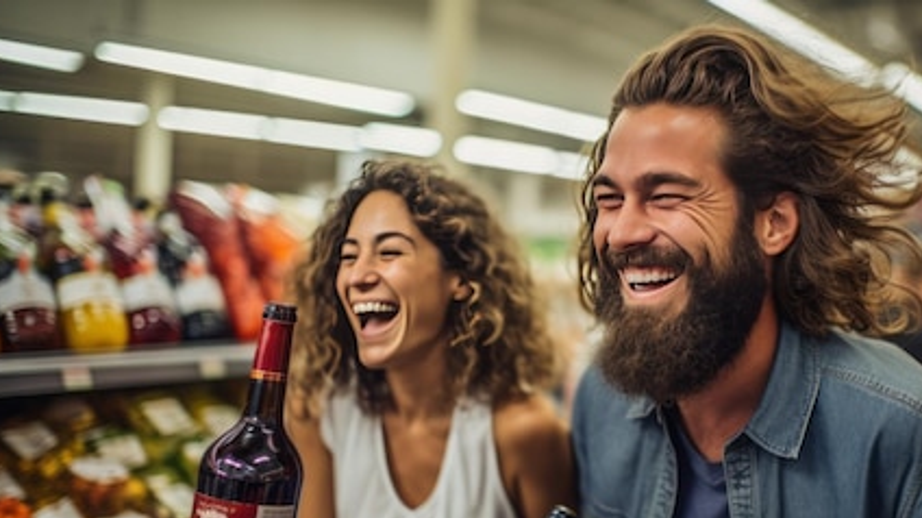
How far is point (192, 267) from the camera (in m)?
2.934
